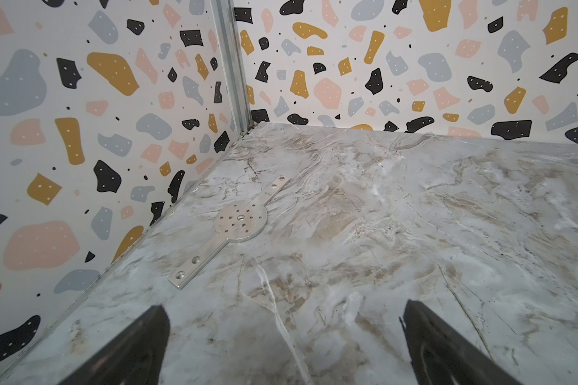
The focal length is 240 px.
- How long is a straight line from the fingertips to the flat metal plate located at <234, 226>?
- Approximately 207 millimeters.
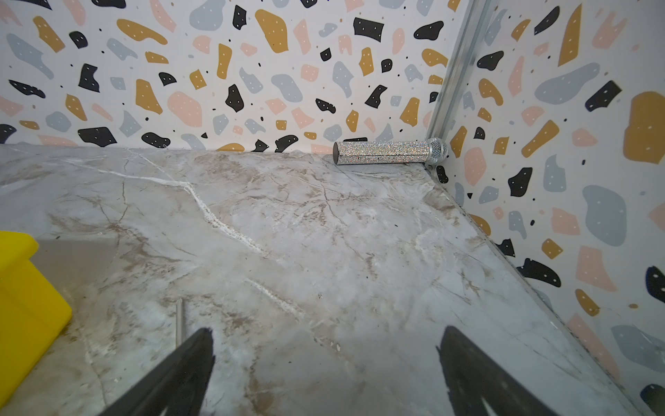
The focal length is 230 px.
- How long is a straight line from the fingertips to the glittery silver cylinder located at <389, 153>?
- Approximately 382 millimeters.
